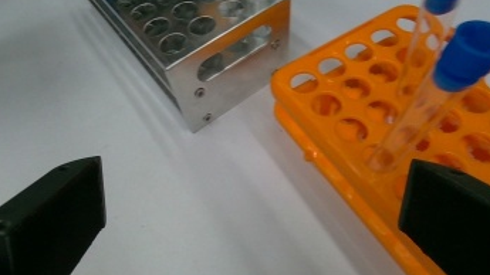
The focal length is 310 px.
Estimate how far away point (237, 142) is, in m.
0.242
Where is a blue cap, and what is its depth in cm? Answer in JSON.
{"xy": [482, 41], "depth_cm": 9.5}
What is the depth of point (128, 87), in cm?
29.4
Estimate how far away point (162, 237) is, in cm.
21.4
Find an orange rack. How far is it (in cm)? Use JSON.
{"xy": [338, 108], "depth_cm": 18.9}
